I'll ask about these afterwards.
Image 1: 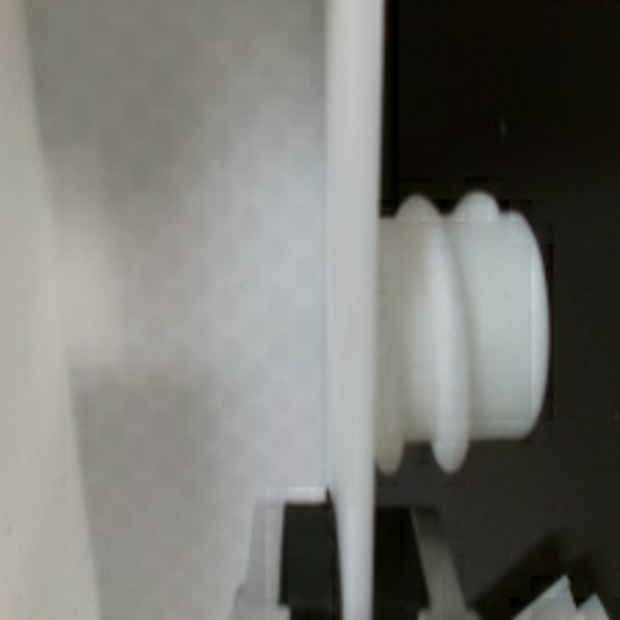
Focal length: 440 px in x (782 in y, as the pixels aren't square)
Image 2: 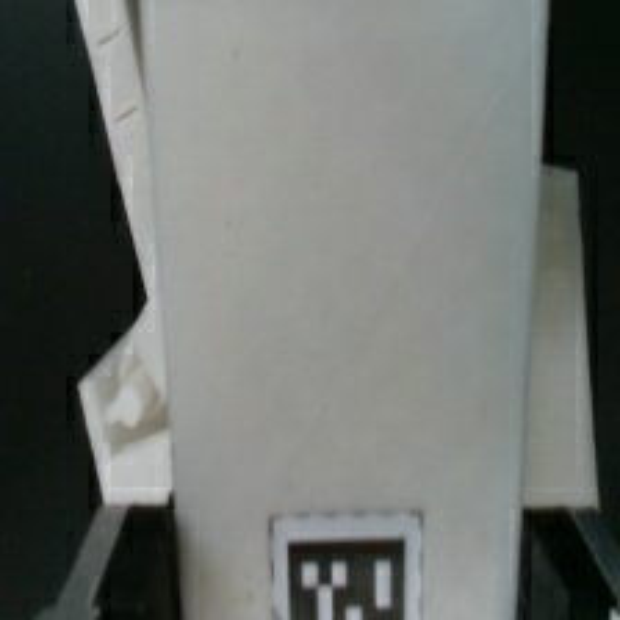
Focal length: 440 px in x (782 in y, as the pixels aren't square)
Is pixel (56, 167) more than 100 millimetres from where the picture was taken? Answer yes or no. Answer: yes
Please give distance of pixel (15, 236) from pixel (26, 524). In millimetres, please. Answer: Straight line: 100 millimetres.
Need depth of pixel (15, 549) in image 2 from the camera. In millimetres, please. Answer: Approximately 270 millimetres.
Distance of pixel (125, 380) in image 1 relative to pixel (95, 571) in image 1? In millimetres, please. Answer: Somewhere around 34 millimetres.
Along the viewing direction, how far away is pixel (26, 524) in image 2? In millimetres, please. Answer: Close to 267 millimetres.
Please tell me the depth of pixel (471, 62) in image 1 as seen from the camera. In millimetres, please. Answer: 92 millimetres, roughly.
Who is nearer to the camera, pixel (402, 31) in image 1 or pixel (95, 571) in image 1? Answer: Pixel (402, 31) in image 1 is closer.
